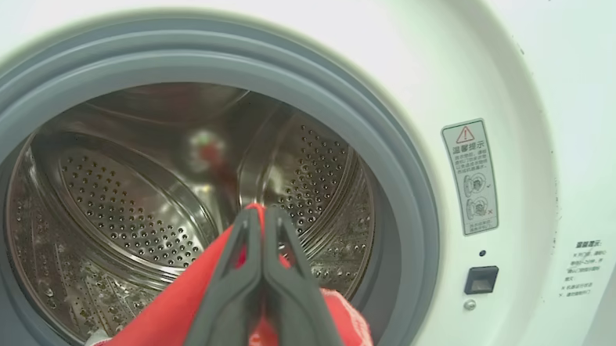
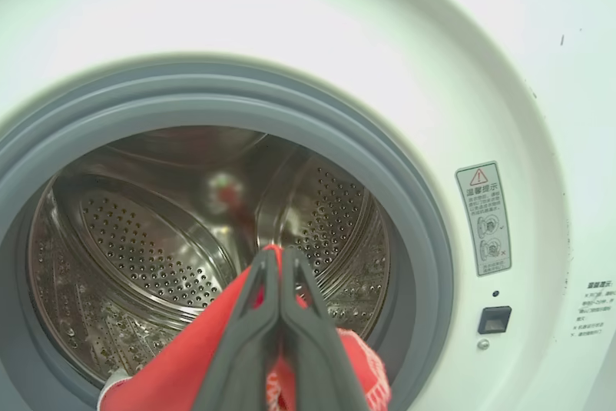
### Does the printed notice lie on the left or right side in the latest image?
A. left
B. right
B

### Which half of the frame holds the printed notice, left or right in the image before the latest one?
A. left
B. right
B

